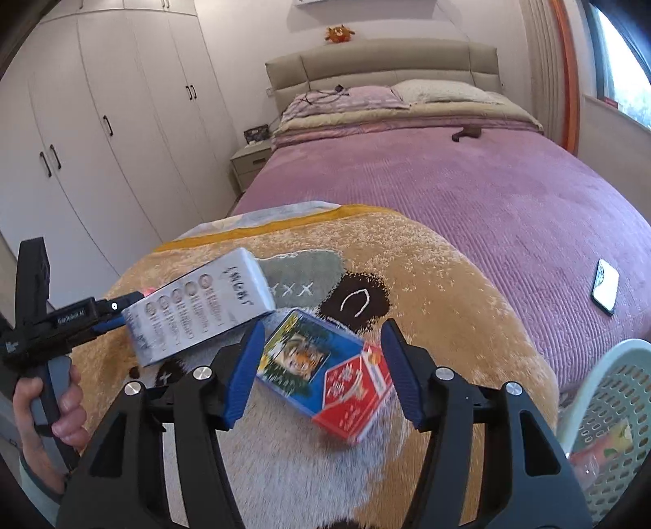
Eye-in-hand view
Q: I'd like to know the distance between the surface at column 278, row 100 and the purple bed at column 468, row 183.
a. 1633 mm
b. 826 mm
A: a. 1633 mm
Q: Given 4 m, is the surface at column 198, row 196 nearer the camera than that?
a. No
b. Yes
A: b. Yes
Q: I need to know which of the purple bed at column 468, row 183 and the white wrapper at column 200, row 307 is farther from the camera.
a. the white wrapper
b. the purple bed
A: b. the purple bed
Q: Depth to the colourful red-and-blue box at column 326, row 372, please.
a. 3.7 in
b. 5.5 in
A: b. 5.5 in
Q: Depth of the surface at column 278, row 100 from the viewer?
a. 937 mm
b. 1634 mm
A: b. 1634 mm
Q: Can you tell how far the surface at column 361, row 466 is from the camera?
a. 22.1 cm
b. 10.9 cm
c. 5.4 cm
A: b. 10.9 cm
